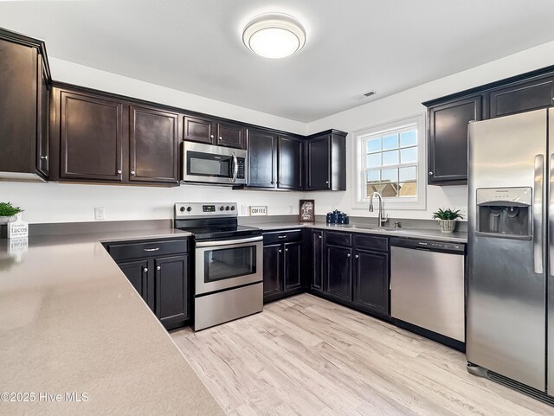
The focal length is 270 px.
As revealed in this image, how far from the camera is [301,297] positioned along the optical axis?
3.54 m

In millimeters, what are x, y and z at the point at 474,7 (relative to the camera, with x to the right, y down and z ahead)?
(1351, -1372, 1830)

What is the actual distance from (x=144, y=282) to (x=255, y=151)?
1992mm

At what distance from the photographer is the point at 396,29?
2068 millimetres

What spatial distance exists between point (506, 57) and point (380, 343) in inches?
113

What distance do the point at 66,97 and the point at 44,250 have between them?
142 centimetres

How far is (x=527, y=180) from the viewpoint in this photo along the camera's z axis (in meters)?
1.76

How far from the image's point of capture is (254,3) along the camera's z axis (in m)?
1.80

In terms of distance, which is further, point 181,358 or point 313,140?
point 313,140

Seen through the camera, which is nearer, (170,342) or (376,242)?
(170,342)

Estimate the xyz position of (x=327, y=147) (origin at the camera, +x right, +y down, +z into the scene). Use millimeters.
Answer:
(709, -848, 3750)

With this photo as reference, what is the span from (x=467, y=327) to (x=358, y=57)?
7.96ft

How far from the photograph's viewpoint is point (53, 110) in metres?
2.22

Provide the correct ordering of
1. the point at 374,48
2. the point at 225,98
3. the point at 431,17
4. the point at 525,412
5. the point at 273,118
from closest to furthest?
the point at 525,412 < the point at 431,17 < the point at 374,48 < the point at 225,98 < the point at 273,118

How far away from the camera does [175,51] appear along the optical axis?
92.7 inches

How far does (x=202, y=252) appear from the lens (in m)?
2.62

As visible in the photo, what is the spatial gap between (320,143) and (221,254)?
7.06 feet

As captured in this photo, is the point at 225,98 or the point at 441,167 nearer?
the point at 441,167

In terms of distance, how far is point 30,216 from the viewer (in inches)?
92.1

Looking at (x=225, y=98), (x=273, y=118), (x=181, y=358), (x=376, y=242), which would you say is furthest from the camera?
(x=273, y=118)

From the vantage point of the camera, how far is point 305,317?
2.90 m

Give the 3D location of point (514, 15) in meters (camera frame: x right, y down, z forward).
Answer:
(1.70, -1.38, 1.91)

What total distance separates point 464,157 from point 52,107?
142 inches
